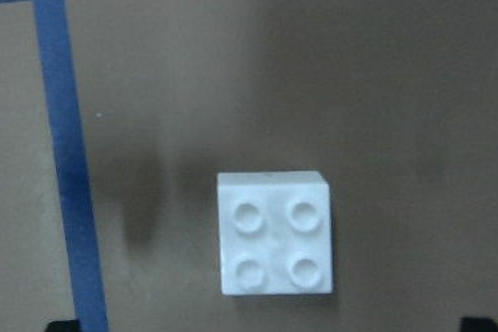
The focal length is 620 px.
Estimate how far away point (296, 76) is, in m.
0.192
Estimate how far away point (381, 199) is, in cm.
19.6
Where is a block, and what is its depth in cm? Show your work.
Location: (273, 214)
Edge pixels: (220, 234), (330, 231)
Span in the image = √((330 - 220)² + (234 - 231)²) = 110 px
Actual span ≈ 3.2 cm
Depth = focal length · actual span / span in the image = 620 · 3.2 / 110 = 18.0 cm
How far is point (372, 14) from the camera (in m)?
0.189
